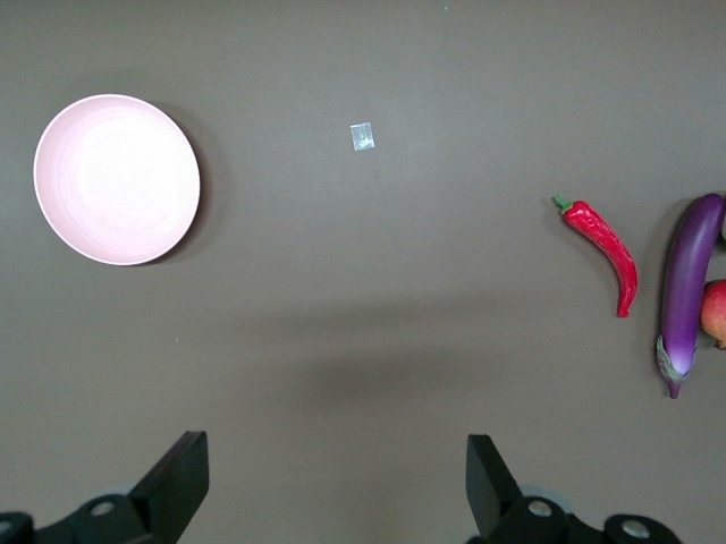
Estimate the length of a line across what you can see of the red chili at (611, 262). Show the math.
True size ≈ 14.4 cm
Edge pixels: (576, 201), (633, 301)
Size in pixels = √((633 − 576)² + (301 − 201)²) = 115 px
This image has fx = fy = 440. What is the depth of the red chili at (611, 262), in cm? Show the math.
Depth = focal length × true size ÷ size in pixels = 440 × 14.4 ÷ 115 = 55.1 cm
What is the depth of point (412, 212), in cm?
53.6
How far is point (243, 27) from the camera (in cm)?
51.0
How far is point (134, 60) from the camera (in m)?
0.517
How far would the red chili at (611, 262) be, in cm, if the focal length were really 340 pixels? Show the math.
Depth = focal length × true size ÷ size in pixels = 340 × 14.4 ÷ 115 = 42.6 cm
